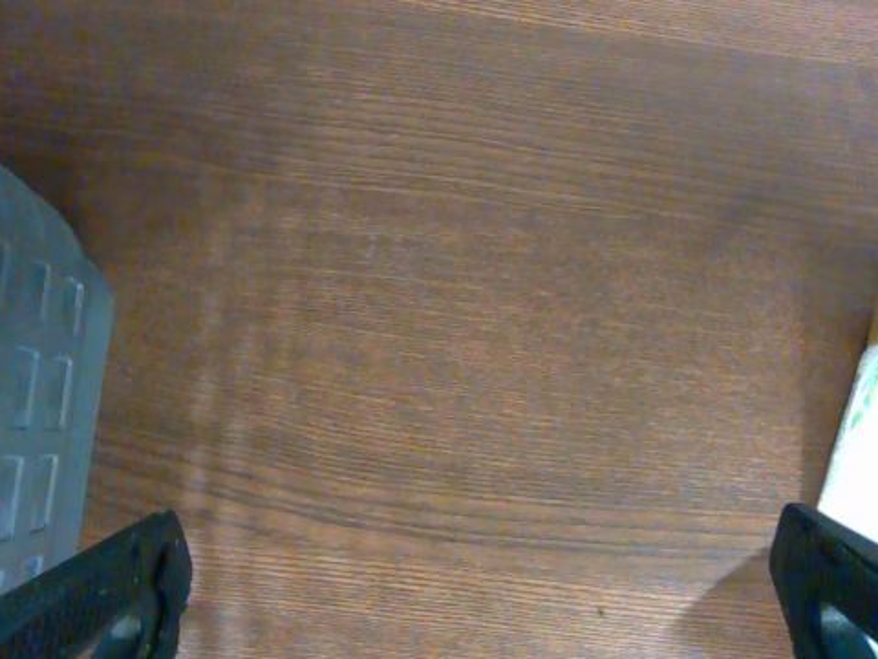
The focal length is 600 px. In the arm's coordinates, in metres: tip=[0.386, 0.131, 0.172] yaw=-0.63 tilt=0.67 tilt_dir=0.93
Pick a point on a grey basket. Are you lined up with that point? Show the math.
Grey basket: pixel (4, 302)
Where the gripper would land if lowered vertically: (475, 487)
Offset right in the image ≈ -0.161 m
Offset up in the image ≈ 0.062 m
Image right, in the arm's axes = (cos(yaw), sin(yaw)) = (cos(-0.63), sin(-0.63)) = (0.808, -0.589)
Image up, in the arm's axes = (-sin(yaw), cos(yaw)) = (0.589, 0.808)
Move = offset right × image right + offset up × image up = -0.161 × (0.808, -0.589) + 0.062 × (0.589, 0.808) = (-0.094, 0.145) m
Target = tip + move = (0.386, 0.131) + (-0.094, 0.145) = (0.292, 0.276) m
Length of the move = √((-0.094)² + 0.145²) = 0.173 m
Lined up (within 0.02 m)? 0.173 ≥ 0.02, so no
